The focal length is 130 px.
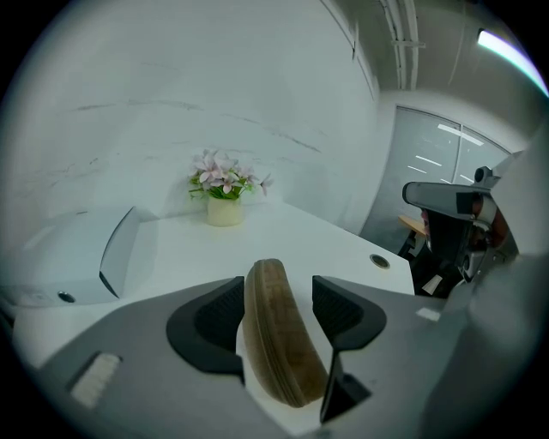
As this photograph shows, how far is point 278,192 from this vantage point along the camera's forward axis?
599mm

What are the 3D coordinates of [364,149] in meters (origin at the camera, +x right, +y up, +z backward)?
(1.104, 0.857, -1.327)

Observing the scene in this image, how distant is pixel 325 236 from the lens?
0.392 metres

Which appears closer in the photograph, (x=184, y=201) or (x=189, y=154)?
(x=189, y=154)

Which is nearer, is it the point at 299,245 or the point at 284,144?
the point at 299,245

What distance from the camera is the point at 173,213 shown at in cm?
32.2

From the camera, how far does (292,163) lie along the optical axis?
587 mm

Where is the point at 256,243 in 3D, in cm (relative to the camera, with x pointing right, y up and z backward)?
(-4.5, -6.0, -30.2)

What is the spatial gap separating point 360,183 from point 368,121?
88.9 cm

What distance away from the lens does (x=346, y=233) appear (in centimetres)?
43.5

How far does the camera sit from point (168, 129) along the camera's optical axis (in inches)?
8.98

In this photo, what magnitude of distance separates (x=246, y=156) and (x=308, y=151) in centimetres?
37.3

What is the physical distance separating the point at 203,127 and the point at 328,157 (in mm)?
775

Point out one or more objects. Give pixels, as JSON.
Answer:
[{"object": "case", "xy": [280, 334]}]

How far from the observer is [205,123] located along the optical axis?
283mm

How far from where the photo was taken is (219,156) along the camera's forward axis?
0.354 m

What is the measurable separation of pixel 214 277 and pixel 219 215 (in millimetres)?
174

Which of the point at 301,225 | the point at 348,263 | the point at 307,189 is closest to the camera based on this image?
the point at 348,263
